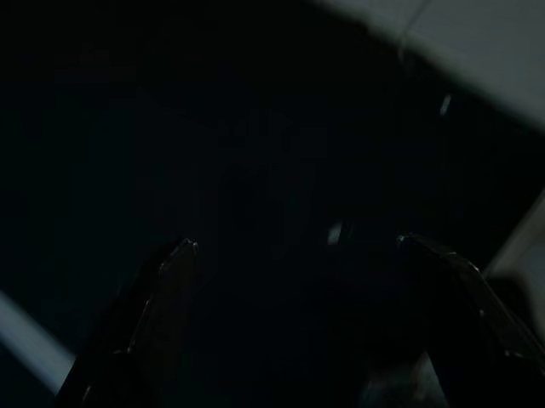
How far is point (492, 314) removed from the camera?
7.1 cm

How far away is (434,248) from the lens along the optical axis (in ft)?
0.30

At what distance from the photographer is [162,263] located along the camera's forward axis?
88 mm

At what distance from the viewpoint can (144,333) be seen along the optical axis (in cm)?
7.1

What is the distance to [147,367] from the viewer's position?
0.07 meters

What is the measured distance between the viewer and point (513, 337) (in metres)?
0.07

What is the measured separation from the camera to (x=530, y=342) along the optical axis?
65mm

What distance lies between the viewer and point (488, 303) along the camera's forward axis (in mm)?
74

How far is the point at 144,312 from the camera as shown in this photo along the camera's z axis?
0.241 feet
